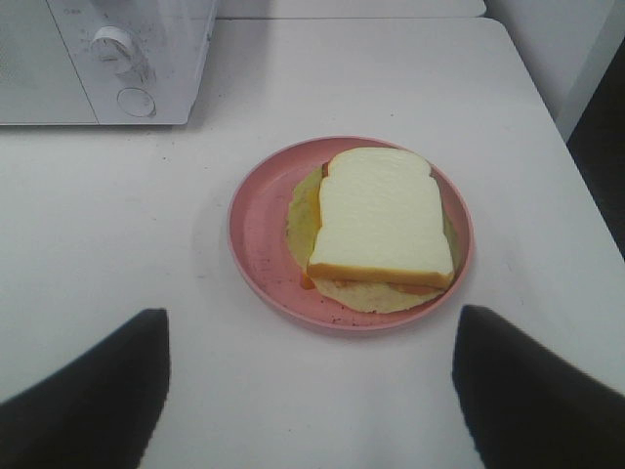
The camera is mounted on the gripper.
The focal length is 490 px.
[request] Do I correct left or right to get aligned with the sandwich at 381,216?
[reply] Right.
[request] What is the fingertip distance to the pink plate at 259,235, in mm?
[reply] 322 mm.
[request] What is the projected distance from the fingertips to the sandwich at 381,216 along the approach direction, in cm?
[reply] 26.7 cm.
